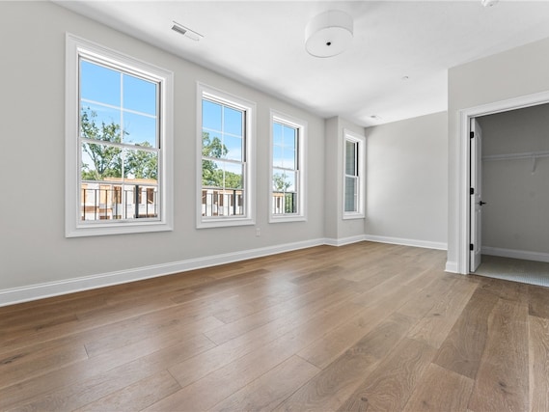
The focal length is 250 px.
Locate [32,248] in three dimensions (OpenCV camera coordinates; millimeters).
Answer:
(-2186, 382, 2166)

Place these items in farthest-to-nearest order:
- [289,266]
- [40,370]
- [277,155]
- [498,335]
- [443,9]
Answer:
[277,155] > [289,266] > [443,9] > [498,335] > [40,370]

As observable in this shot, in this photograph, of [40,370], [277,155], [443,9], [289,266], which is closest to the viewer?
[40,370]

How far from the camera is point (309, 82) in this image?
392 centimetres

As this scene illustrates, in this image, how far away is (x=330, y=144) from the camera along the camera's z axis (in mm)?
5563

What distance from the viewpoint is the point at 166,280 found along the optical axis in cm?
285

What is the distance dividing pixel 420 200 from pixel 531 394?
15.3 feet

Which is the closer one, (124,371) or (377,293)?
(124,371)

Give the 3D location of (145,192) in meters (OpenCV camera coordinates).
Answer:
(-1.58, -0.16, 2.99)

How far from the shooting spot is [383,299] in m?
2.43

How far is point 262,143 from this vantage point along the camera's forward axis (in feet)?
14.0

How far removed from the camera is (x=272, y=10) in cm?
239

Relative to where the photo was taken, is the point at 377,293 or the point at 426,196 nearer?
the point at 377,293

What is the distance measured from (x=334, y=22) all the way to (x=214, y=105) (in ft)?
6.51

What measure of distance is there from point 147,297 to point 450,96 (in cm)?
439

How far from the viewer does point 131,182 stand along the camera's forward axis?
2.87m

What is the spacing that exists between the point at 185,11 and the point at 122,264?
2676 millimetres

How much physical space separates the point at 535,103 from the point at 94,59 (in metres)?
4.83

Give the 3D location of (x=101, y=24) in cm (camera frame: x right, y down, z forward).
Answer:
(-180, -189, 254)

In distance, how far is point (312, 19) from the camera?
2500mm

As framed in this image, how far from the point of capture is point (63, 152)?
2321 mm

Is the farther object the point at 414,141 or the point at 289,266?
the point at 414,141

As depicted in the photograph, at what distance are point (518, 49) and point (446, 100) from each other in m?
1.61
